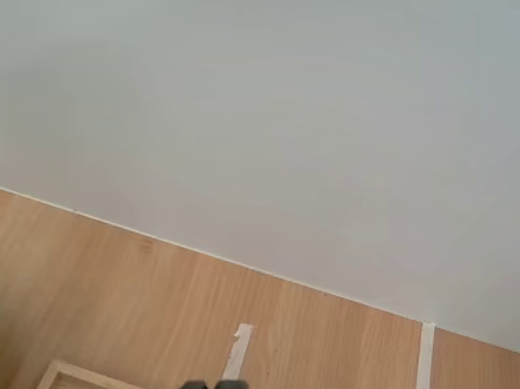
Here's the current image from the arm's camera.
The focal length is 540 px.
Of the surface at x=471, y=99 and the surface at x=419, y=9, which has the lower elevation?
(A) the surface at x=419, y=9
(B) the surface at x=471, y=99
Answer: B
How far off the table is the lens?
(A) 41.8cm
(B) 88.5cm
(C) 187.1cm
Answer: A
